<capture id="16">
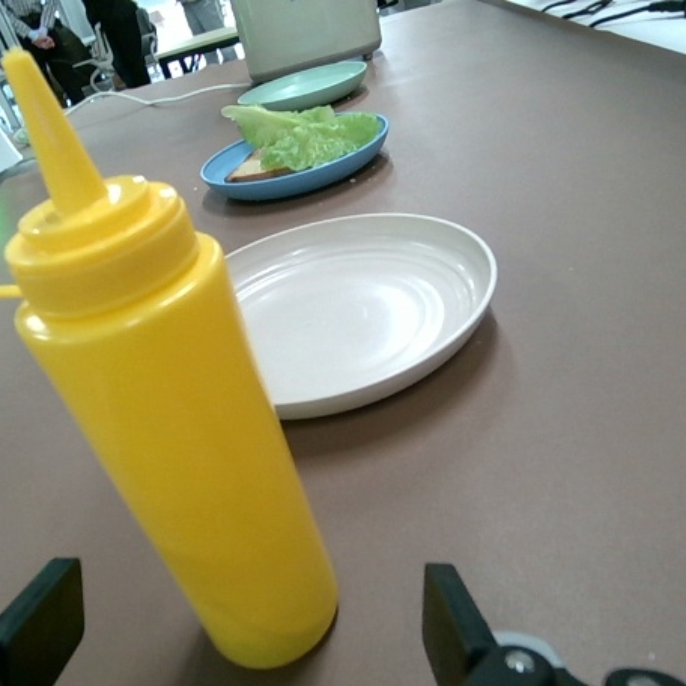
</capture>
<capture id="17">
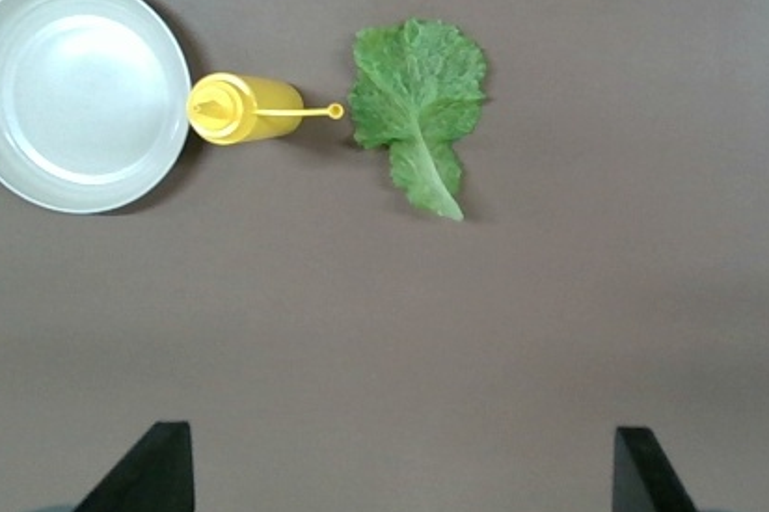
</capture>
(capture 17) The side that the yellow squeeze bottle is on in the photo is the left.
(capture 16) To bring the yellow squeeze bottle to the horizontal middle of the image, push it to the right.
